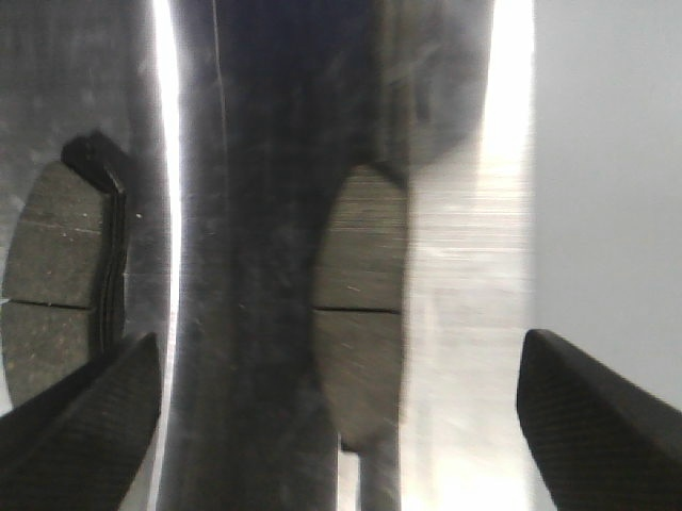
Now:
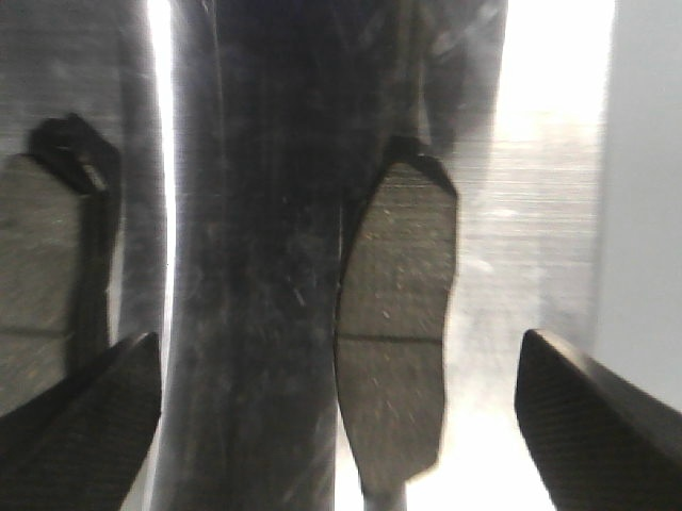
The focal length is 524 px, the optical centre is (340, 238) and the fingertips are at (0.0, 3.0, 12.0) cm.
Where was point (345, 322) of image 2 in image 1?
[319, 295]
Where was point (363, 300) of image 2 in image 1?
[334, 277]
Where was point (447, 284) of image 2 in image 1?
[402, 263]
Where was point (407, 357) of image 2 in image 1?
[372, 324]
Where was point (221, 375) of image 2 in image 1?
[218, 346]
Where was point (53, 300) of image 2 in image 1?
[80, 280]
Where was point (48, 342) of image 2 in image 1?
[74, 314]
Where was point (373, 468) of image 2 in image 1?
[348, 423]
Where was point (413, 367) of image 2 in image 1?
[378, 333]
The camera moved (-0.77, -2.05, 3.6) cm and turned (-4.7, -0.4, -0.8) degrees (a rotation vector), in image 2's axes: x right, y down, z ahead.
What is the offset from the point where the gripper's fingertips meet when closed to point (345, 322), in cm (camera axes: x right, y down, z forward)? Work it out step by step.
Match in image 1: (319, 295)
Lens distortion: small
Without the rotation = (319, 295) rotated by (4.7, 0.4, 0.8) degrees = (322, 252)
Disparity in y = 252 - 322 = -70 px
Pixels from centre = 252 - 238 = 14 px
Depth = (focal length * move down - pixels from centre * move ahead) / disparity = (524 * (-2.05) - 14 * 3.6) / (-70) = (-1074.2 - 50.4) / (-70) = -1124.6 / (-70) = 16.1 cm
Right of the camera = (x - centre x) * depth / focal length = (345 - 340) * 16.1 / 524 = 0.2 cm
Down from the camera = (y - centre y) * depth / focal length = (322 - 238) * 16.1 / 524 = 2.6 cm
From the fingertips = (right, down, depth) - fingertips = (0.2, 2.6, 16.1) - (0.0, 3.0, 12.0) = (0.2, -0.4, 4.1) cm
Would the fingertips close on that exact spot? no
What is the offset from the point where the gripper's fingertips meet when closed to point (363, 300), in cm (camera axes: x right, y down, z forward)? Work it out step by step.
Match in image 1: (334, 277)
Lens distortion: small
Without the rotation = (334, 277) rotated by (4.7, 0.4, 0.8) degrees = (337, 234)
Disparity in y = 234 - 300 = -66 px
Pixels from centre = 234 - 238 = -4 px
Depth = (focal length * move down - pixels from centre * move ahead) / disparity = (524 * (-2.05) - (-4) * 3.6) / (-66) = (-1074.2 - (-14.4)) / (-66) = -1059.8 / (-66) = 16.1 cm
Right of the camera = (x - centre x) * depth / focal length = (363 - 340) * 16.1 / 524 = 0.7 cm
Down from the camera = (y - centre y) * depth / focal length = (300 - 238) * 16.1 / 524 = 1.9 cm
From the fingertips = (right, down, depth) - fingertips = (0.7, 1.9, 16.1) - (0.0, 3.0, 12.0) = (0.7, -1.1, 4.1) cm
Would the fingertips close on that exact spot? no
